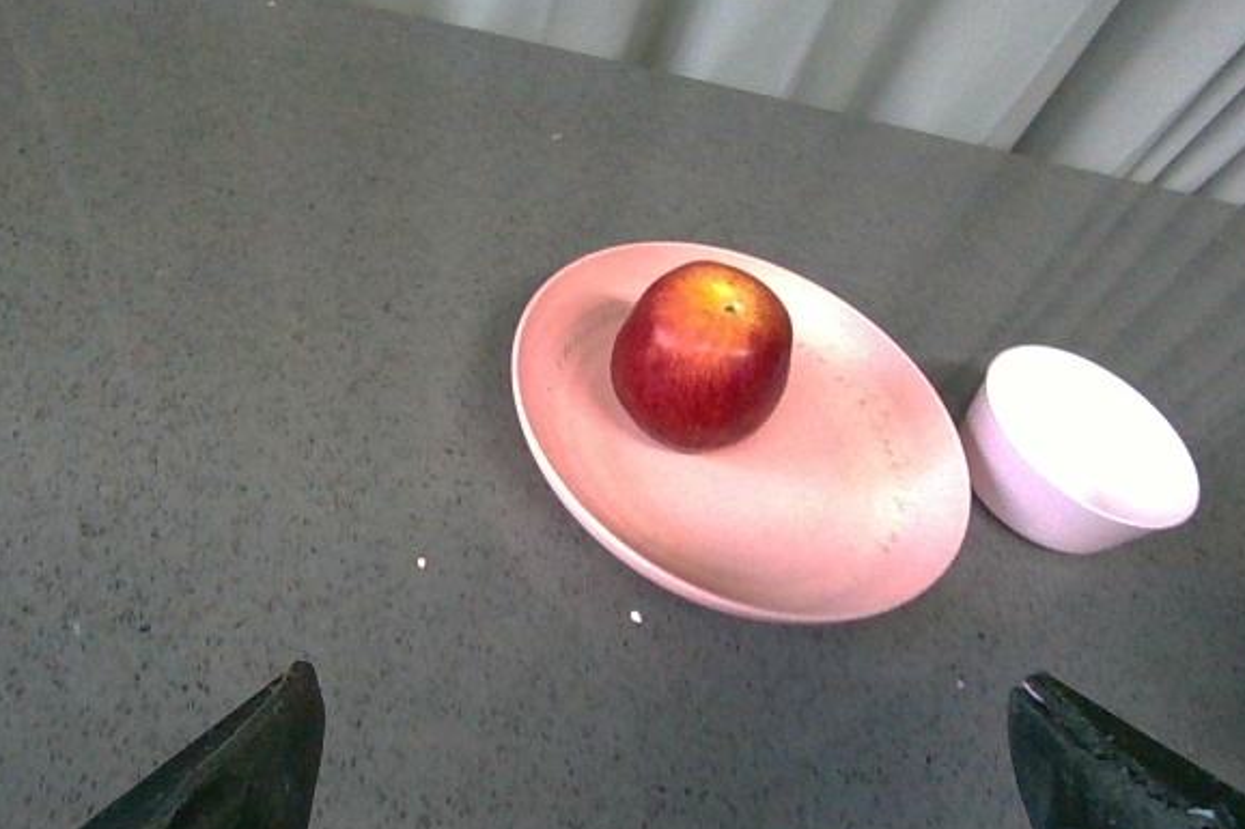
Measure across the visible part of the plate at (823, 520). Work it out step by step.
Physical size: about 21.1 cm
Edge pixels: (522, 318), (956, 552)
Size in pixels = sqrt((956 - 522)^2 + (552 - 318)^2) = 493 px
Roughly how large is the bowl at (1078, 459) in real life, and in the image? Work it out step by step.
Physical size: about 10.8 cm
Edge pixels: (972, 406), (1189, 515)
Size in pixels = sqrt((1189 - 972)^2 + (515 - 406)^2) = 243 px
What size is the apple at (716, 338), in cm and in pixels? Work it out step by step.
Physical size: about 7.9 cm
Edge pixels: (651, 436), (756, 279)
Size in pixels = sqrt((756 - 651)^2 + (436 - 279)^2) = 189 px
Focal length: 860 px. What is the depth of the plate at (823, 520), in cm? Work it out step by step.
Distance = focal length * physical size / size in pixels = 860 * 21.1 / 493 = 36.8 cm
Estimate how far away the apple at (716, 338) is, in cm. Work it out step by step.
Distance = focal length * physical size / size in pixels = 860 * 7.9 / 189 = 35.9 cm
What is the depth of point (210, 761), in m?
0.080
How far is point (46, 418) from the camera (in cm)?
31.6
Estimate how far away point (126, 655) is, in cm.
27.4
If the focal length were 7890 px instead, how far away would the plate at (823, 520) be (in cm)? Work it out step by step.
Distance = focal length * physical size / size in pixels = 7890 * 21.1 / 493 = 337.7 cm
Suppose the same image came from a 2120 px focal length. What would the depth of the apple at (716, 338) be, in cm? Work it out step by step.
Distance = focal length * physical size / size in pixels = 2120 * 7.9 / 189 = 88.6 cm
